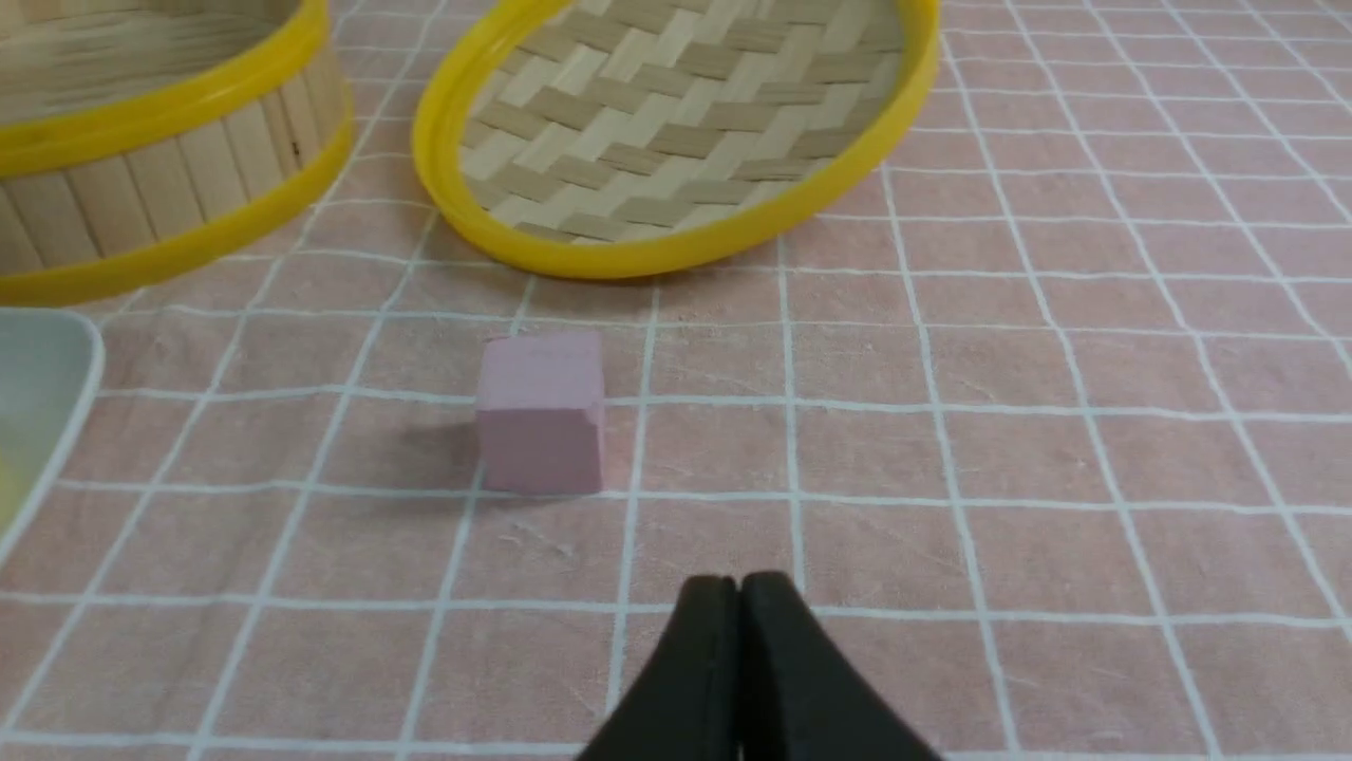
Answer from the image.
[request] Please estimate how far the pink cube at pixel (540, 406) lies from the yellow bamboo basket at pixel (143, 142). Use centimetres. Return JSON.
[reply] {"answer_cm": 19.8}
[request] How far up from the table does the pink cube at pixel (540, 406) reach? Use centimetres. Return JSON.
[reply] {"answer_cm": 3.6}
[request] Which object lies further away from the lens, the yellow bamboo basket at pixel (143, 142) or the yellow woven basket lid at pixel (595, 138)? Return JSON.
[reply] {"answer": "yellow woven basket lid"}
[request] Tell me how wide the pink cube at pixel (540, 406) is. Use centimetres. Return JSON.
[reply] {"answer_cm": 3.5}
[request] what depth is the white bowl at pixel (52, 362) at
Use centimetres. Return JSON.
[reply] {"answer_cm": 30.8}
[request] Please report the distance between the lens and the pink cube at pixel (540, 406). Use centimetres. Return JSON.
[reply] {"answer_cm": 26.8}
